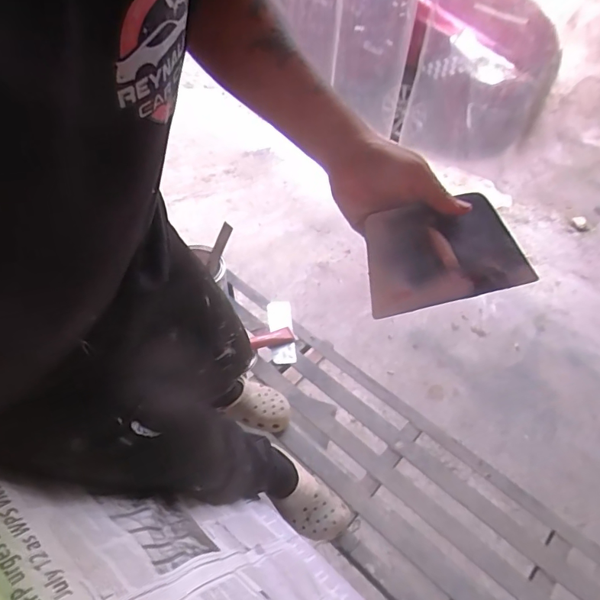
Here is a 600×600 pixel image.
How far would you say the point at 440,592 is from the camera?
0.966 metres

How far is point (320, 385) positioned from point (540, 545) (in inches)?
24.09

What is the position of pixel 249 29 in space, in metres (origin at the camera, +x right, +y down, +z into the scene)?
(-0.044, -0.234, 0.399)

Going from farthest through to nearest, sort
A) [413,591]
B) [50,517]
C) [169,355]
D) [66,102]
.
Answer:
[413,591], [169,355], [50,517], [66,102]

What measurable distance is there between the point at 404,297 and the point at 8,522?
0.396 metres

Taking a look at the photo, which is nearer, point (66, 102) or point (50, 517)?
point (66, 102)

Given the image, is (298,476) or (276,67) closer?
(276,67)

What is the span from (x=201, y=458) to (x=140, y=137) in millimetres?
472

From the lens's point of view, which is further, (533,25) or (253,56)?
(533,25)

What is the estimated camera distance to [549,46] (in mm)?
1956

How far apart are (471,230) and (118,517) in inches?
18.69

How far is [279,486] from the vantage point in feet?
3.359

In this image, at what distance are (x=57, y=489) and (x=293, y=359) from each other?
0.863 metres

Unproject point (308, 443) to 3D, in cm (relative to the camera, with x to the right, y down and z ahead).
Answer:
(2.1, 34.8, 112.1)

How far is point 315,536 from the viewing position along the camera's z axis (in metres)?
0.979

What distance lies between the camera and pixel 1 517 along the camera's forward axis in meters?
0.405

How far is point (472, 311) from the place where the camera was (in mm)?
2710

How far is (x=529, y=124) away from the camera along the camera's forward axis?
2.313 meters

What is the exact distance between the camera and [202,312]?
0.619m

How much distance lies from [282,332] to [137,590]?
973mm

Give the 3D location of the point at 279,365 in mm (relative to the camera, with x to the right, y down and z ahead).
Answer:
(-60, 186, 1318)

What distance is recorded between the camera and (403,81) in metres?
2.634

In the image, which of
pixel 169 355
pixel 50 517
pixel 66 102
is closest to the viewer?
pixel 66 102
